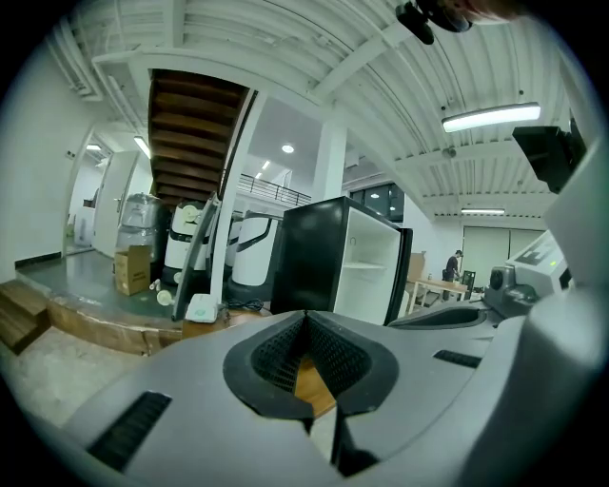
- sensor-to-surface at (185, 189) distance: 2.92 m.
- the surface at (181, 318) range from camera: 1.27 m.
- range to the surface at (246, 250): 1.94 m.
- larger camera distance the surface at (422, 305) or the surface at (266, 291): The surface at (422, 305).
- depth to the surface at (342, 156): 2.00 m.
